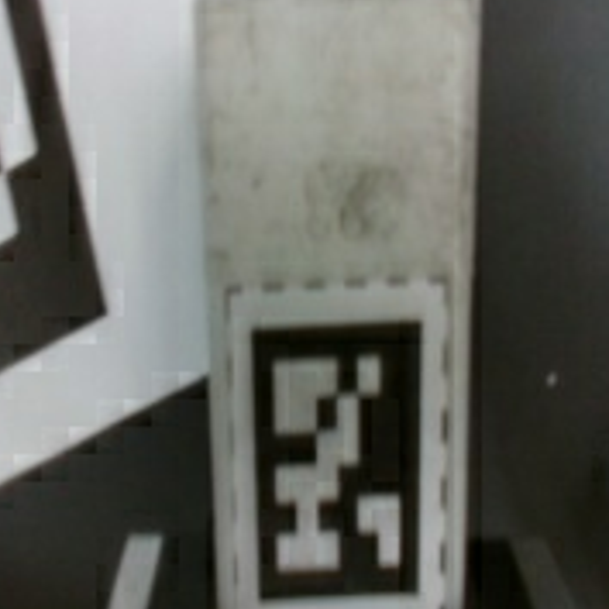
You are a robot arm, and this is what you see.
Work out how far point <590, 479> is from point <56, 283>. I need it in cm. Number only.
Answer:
9.7
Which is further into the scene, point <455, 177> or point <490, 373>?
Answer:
point <490, 373>
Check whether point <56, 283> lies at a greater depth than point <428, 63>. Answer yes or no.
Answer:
Yes.
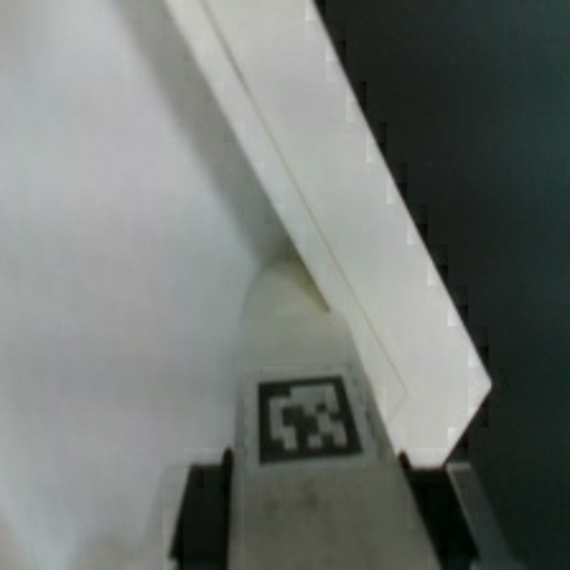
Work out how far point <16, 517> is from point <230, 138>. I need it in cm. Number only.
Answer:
11.6
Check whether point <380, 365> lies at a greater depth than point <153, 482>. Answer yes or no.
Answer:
No.
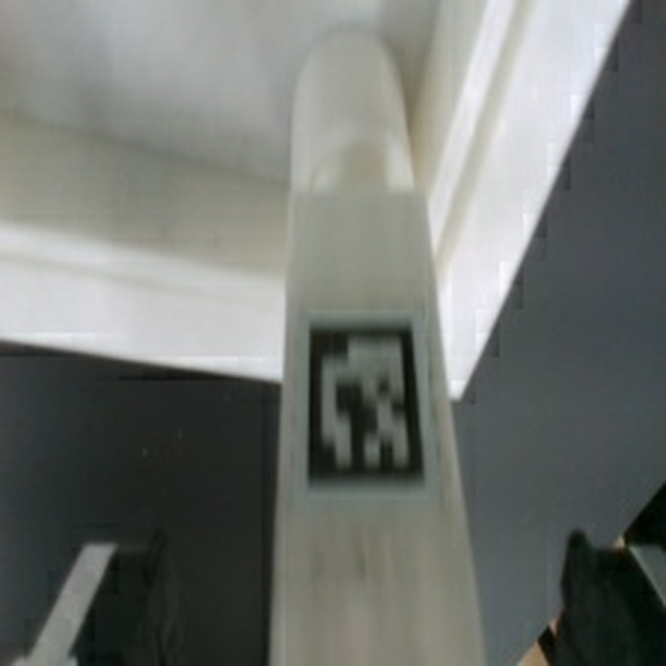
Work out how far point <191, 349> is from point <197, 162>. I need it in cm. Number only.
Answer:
3.3
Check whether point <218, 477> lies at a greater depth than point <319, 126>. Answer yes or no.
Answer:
Yes.
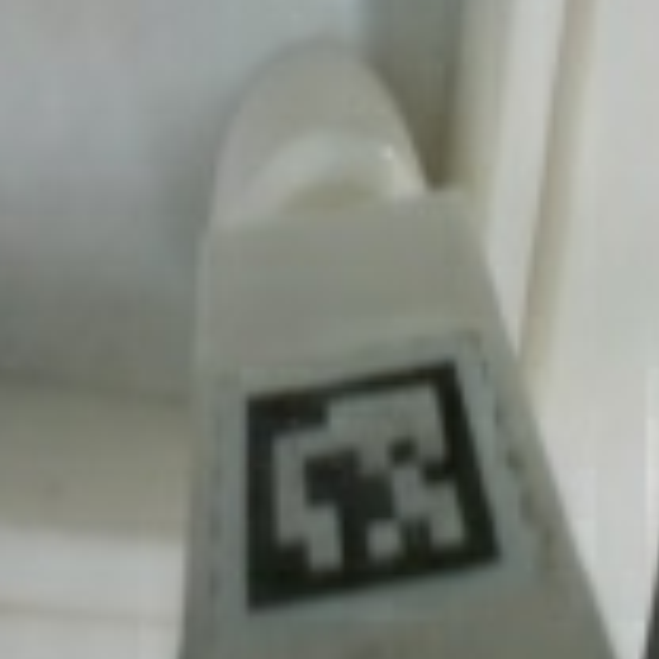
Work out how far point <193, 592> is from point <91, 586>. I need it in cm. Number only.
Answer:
6.4
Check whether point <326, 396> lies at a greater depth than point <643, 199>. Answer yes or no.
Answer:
No.
